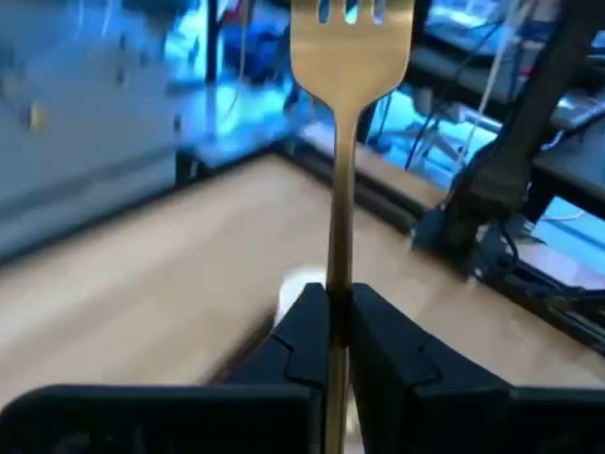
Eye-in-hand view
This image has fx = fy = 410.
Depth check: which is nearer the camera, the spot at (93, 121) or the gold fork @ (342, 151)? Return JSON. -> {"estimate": "gold fork @ (342, 151)"}
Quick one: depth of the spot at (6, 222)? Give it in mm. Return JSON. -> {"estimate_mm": 1649}
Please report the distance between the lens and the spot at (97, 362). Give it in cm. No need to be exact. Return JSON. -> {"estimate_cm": 41}
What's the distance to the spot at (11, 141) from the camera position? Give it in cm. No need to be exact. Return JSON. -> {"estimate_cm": 208}
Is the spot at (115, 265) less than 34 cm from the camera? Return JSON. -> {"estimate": false}
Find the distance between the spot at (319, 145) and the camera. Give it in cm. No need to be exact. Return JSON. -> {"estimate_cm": 80}
